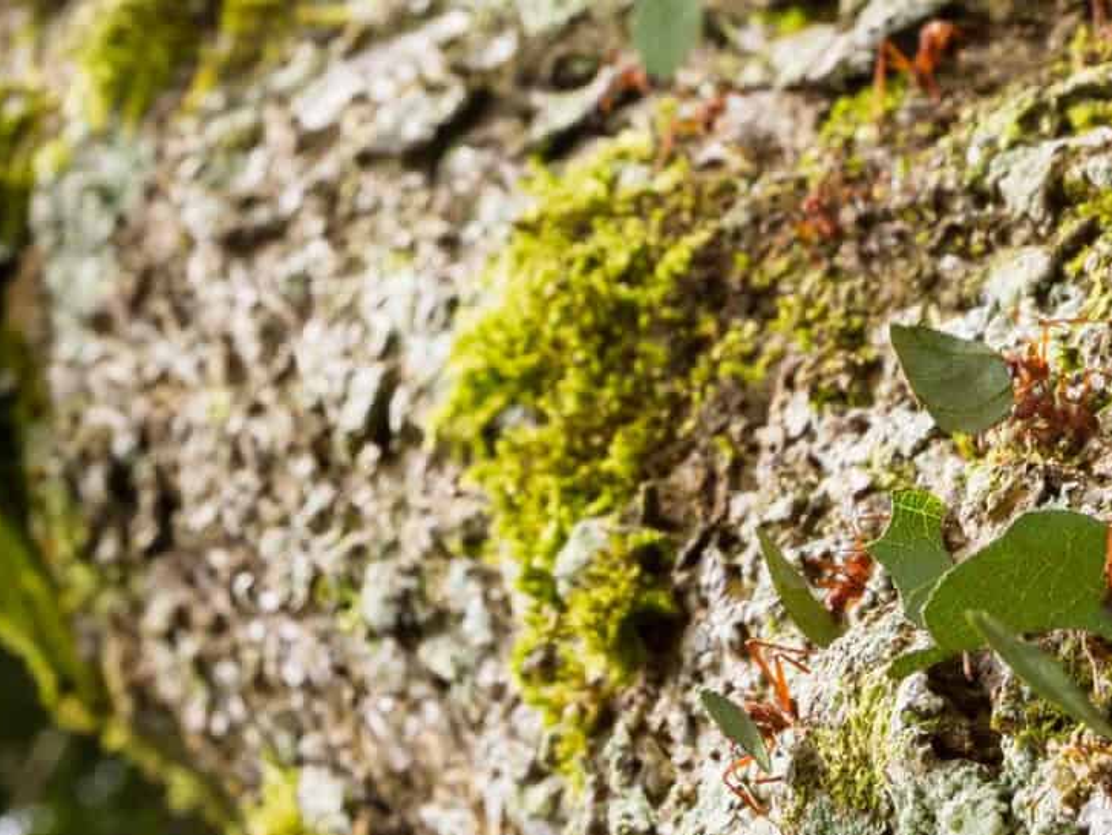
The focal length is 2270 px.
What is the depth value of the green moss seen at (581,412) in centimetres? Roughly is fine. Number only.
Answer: 20
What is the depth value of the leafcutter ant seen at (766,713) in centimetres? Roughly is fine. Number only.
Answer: 17
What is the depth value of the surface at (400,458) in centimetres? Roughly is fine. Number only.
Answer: 22
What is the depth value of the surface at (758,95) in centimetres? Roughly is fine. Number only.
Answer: 22
